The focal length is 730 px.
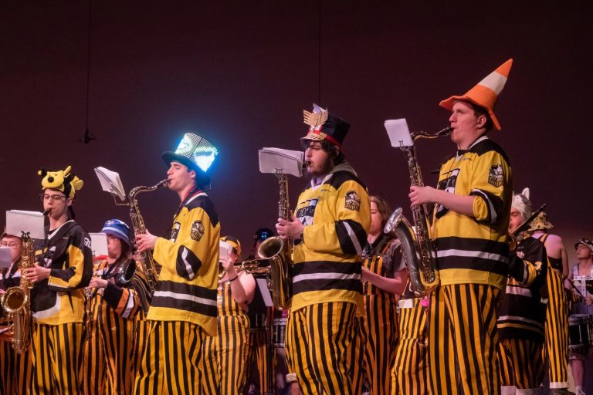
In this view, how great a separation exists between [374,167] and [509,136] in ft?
5.69

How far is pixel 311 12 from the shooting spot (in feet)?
33.4

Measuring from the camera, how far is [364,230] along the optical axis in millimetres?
4438

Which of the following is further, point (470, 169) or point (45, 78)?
point (45, 78)

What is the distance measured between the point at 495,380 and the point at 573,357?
465cm

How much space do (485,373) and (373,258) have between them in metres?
2.32

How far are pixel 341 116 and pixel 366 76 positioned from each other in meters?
0.61

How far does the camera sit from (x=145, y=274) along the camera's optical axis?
18.3ft

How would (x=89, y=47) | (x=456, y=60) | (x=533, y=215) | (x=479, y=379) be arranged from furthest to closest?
1. (x=89, y=47)
2. (x=456, y=60)
3. (x=533, y=215)
4. (x=479, y=379)

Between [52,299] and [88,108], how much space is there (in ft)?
19.2

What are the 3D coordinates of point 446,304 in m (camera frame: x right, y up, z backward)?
(0.81, -0.58, -3.95)

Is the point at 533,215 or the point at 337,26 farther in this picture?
the point at 337,26

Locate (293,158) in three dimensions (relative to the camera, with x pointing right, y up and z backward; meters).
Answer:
(-0.02, 0.26, -4.80)

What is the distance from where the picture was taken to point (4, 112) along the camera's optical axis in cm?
1123

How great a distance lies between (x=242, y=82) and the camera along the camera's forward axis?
34.4ft

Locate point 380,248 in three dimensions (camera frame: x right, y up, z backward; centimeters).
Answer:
(69, -42, -604)

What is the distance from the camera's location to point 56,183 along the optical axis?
602 centimetres

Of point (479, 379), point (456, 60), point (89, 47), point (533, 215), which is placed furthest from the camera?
point (89, 47)

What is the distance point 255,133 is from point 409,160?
5936mm

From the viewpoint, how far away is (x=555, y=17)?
28.9 ft

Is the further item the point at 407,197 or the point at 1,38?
the point at 1,38

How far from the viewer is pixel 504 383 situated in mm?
5785

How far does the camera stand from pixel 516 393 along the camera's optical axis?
5.67 meters
